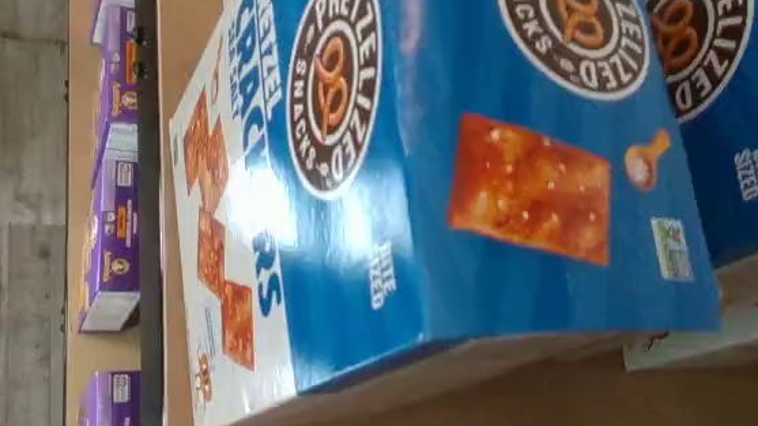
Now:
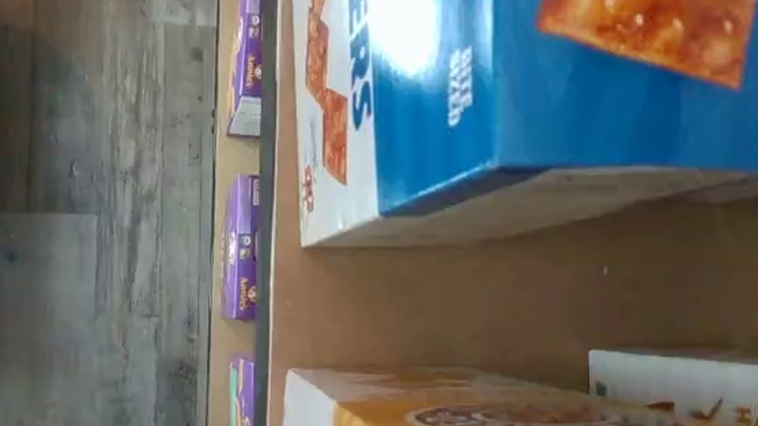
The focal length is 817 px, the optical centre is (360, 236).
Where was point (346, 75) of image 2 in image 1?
[248, 268]
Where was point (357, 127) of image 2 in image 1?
[265, 313]
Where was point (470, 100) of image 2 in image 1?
[393, 285]
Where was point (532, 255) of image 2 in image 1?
[418, 424]
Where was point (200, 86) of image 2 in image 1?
[48, 284]
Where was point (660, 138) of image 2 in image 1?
[555, 308]
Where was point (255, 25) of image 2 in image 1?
[110, 222]
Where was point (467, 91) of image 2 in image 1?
[390, 278]
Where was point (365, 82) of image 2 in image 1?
[272, 273]
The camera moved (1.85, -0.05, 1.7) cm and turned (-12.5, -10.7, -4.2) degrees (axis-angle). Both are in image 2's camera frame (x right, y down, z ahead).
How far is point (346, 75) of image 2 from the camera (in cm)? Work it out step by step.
In image 1: (248, 268)
Lens distortion: small
Without the rotation = (248, 268) rotated by (12.5, 10.7, 4.2) degrees = (406, 85)
Parallax in x = 406 - 346 = 60 px
Pixels from centre = 406 - 360 = 46 px
Depth = (focal length · move right - pixels from centre · move ahead) / parallax = (817 · 1.85 - 46 · 1.7) / 60 = (1511.45 - 78.2) / 60 = 1433.25 / 60 = 23.9 cm
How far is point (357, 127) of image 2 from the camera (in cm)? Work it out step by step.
In image 1: (265, 313)
Lens distortion: small
Without the rotation = (265, 313) rotated by (12.5, 10.7, 4.2) degrees = (420, 132)
Parallax in x = 420 - 357 = 63 px
Pixels from centre = 420 - 360 = 60 px
Depth = (focal length · move right - pixels from centre · move ahead) / parallax = (817 · 1.85 - 60 · 1.7) / 63 = (1511.45 - 102) / 63 = 1409.45 / 63 = 22.4 cm
